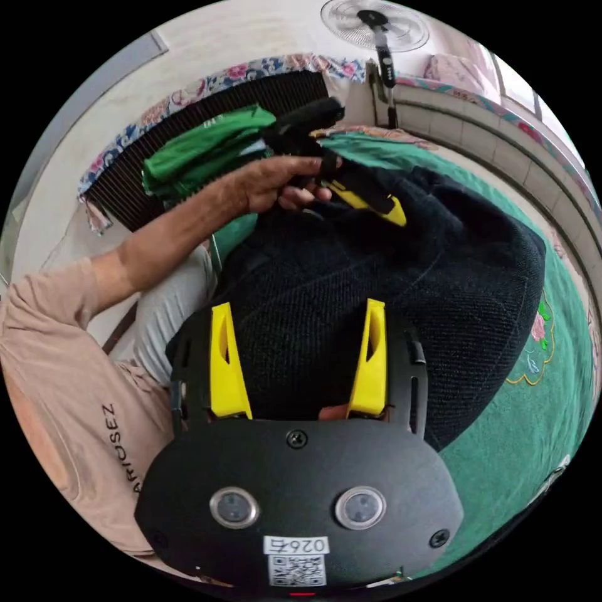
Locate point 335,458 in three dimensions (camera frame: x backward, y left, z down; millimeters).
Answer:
(-40, -9, 45)

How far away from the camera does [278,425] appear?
49mm

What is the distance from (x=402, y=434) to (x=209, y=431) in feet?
0.212

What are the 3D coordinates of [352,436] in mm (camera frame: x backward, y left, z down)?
(-45, -15, 41)

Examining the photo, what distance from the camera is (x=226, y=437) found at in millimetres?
44

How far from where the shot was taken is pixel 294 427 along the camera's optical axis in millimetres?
48

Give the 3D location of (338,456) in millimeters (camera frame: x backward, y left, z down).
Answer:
(-41, -10, 45)

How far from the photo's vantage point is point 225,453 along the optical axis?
0.040 m

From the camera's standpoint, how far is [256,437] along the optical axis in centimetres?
4.5

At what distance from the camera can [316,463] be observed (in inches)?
1.55

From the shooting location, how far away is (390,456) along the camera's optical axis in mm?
39

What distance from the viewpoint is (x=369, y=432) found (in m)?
0.046

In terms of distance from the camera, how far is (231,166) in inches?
18.82
